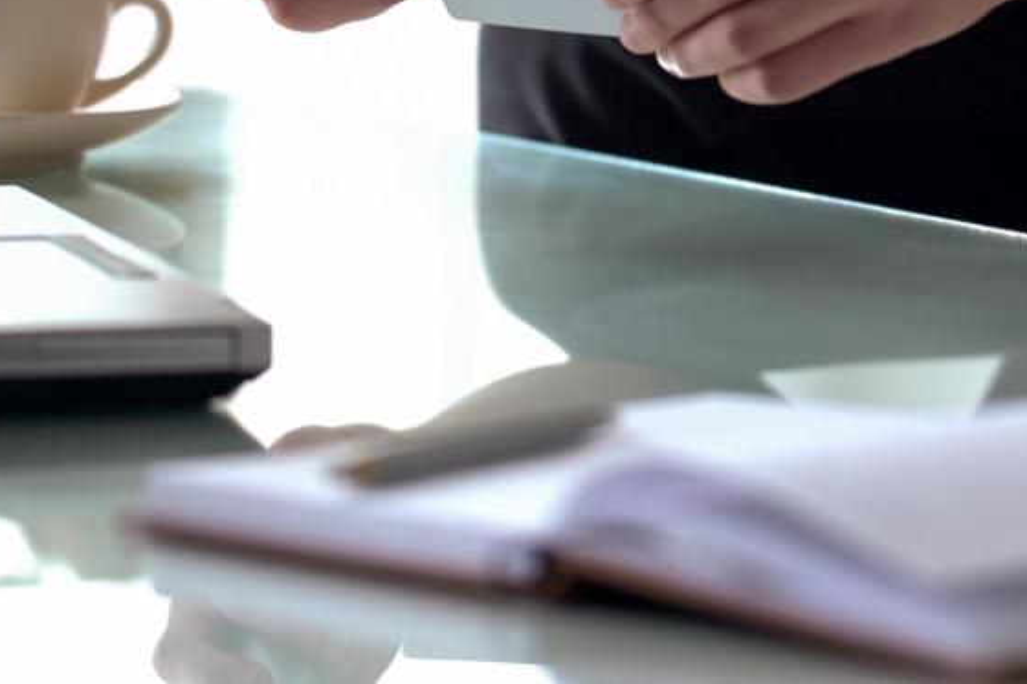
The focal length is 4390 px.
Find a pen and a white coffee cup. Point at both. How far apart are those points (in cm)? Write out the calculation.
Pen: at (468, 446), depth ≈ 97.6 cm
White coffee cup: at (2, 32), depth ≈ 149.1 cm
Offset across the image ≈ 23.7 cm
Depth offset = 149.1 - 97.6 = 51.5 cm
Distance = √(offset across the image² + depth offset²) = √(23.7² + 51.5²) = 56.7 cm
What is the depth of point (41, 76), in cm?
150.5
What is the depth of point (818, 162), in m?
1.63
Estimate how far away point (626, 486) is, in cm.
92.5
